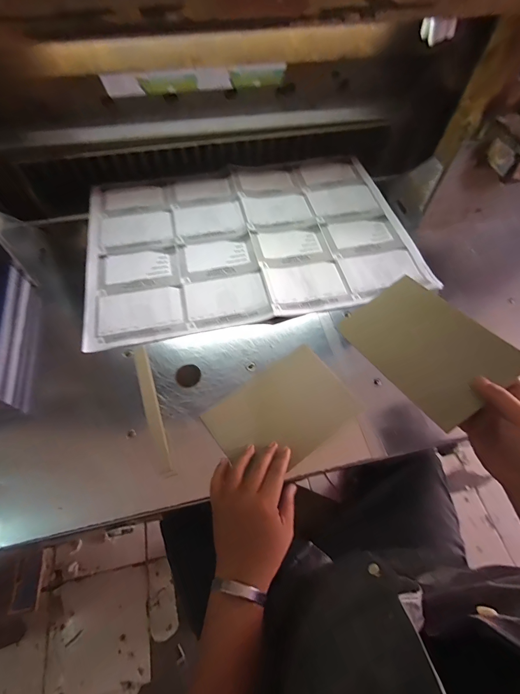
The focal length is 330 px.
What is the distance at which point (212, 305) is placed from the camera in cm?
59.4

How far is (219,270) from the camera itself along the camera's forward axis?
63.2cm

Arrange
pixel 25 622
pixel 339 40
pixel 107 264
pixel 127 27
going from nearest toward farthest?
pixel 127 27
pixel 339 40
pixel 107 264
pixel 25 622

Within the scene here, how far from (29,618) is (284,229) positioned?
126.8 cm

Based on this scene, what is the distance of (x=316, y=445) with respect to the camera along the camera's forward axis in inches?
18.67

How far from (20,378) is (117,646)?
89.7 cm

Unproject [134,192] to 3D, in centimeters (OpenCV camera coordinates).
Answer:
(-27.9, -34.4, 73.4)

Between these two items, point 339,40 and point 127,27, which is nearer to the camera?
point 127,27

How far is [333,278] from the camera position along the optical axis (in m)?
0.63

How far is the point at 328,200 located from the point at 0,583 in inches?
44.60

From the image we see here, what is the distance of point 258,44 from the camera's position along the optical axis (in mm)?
470

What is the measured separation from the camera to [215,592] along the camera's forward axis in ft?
1.18

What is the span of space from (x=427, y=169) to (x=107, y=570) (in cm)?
138.7

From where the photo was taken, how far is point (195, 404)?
50.4 cm

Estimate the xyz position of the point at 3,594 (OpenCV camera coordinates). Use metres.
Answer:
(-0.593, 0.572, 0.764)

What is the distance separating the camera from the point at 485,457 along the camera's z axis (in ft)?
1.29

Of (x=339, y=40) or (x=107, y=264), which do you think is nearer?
(x=339, y=40)

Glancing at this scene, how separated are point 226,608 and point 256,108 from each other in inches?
29.82

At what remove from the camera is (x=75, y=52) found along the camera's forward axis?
426 millimetres

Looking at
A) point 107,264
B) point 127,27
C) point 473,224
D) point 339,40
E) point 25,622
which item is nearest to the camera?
point 127,27

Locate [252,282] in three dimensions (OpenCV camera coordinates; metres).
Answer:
(-0.014, -0.119, 0.609)

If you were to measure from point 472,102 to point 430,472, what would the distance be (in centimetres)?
63.4

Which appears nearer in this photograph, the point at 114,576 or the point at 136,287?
the point at 136,287
